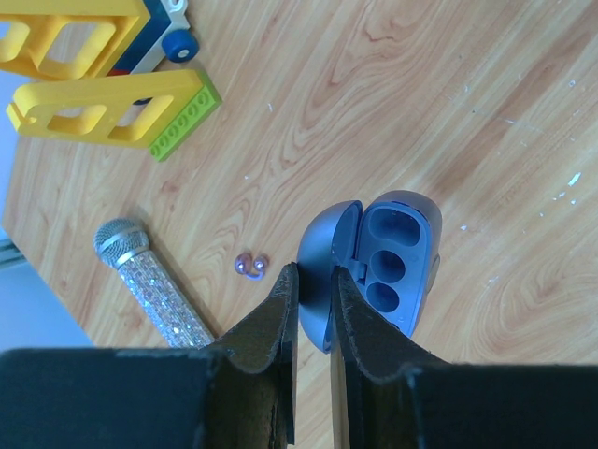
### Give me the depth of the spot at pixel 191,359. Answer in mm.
35 millimeters

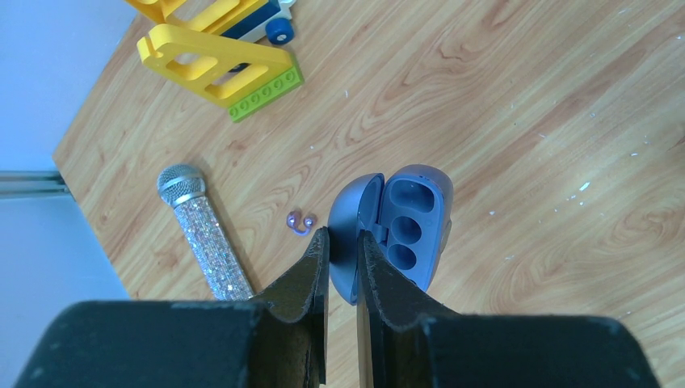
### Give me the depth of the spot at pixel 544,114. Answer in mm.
276 millimeters

